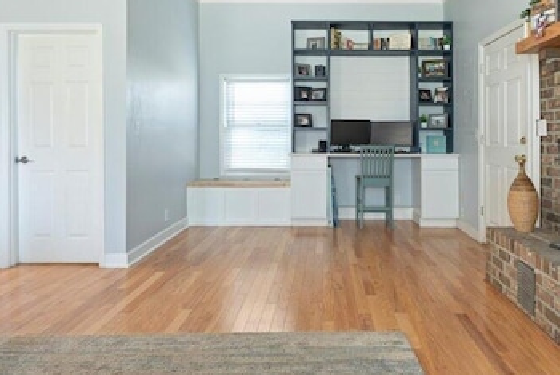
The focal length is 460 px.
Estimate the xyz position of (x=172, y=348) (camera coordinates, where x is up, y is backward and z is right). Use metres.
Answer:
(-0.79, -2.49, -0.52)

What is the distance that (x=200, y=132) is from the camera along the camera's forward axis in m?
6.21

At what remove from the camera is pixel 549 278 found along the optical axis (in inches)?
92.7

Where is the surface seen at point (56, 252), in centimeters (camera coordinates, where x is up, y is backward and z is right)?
(-53, -436, -190)

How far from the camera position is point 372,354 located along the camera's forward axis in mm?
2286

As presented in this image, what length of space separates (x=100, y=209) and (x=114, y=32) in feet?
4.96

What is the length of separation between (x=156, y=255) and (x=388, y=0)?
4.10 m

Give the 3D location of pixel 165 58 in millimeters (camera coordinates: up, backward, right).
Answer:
(1371, -4916, -1183)

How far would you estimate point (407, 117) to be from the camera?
584 cm

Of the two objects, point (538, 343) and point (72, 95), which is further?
point (72, 95)

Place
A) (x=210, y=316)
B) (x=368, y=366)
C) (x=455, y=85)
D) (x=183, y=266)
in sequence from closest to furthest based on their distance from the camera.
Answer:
(x=368, y=366)
(x=210, y=316)
(x=183, y=266)
(x=455, y=85)

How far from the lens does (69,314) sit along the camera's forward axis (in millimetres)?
3080

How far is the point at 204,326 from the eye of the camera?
2785 mm

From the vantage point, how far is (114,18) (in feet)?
13.1

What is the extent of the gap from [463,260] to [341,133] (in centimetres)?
232

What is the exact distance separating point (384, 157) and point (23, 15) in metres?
3.85

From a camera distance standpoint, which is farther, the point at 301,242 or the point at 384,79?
the point at 384,79

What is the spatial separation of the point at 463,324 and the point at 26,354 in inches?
88.6

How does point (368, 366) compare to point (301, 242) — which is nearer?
point (368, 366)

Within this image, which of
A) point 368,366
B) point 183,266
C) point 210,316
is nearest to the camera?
point 368,366

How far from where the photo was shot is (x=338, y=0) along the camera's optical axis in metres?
5.71

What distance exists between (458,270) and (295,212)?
92.5 inches

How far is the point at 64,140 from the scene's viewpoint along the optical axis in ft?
13.9
